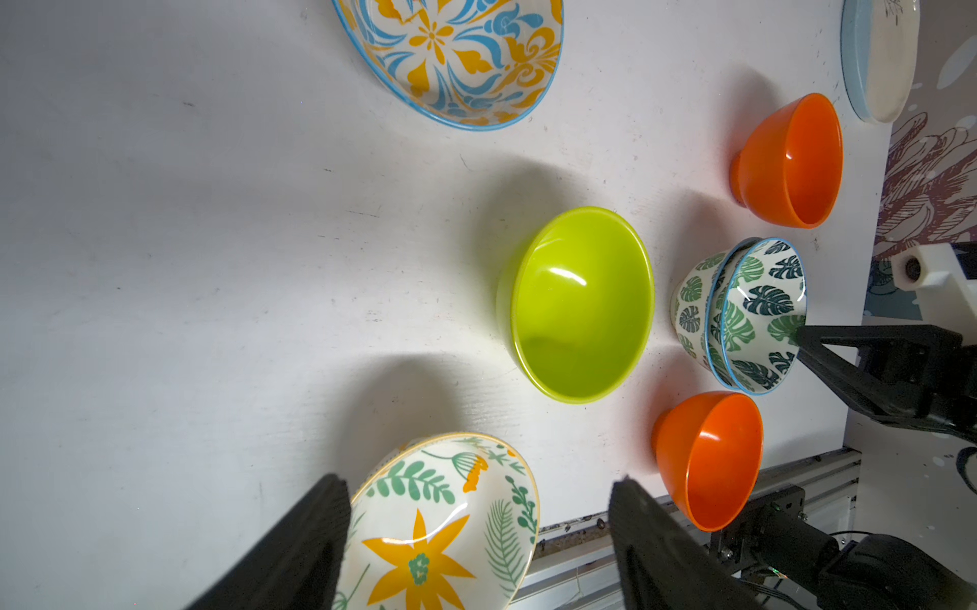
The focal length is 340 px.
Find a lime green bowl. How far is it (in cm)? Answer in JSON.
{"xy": [581, 306], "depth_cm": 25.2}
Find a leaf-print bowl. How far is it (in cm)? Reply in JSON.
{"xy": [446, 507], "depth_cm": 23.4}
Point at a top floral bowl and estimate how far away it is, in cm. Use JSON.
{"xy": [466, 58], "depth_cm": 21.1}
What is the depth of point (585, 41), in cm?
25.8
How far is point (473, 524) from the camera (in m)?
0.234
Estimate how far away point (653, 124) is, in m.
0.296
